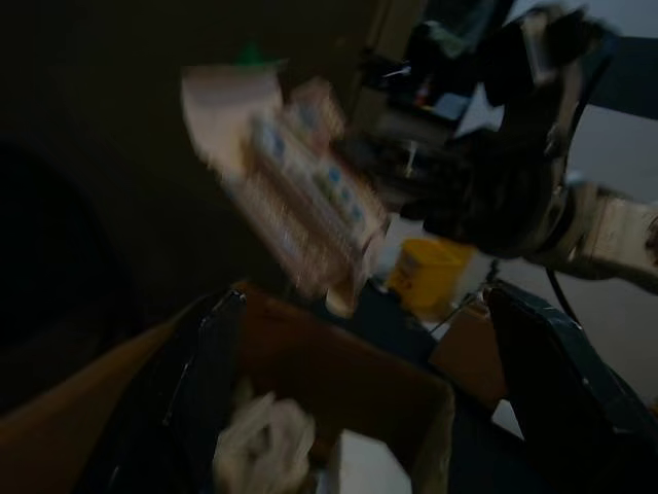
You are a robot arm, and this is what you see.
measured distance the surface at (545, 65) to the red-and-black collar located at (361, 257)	red-and-black collar not visible
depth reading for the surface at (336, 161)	22.7 centimetres
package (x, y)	(299, 200)
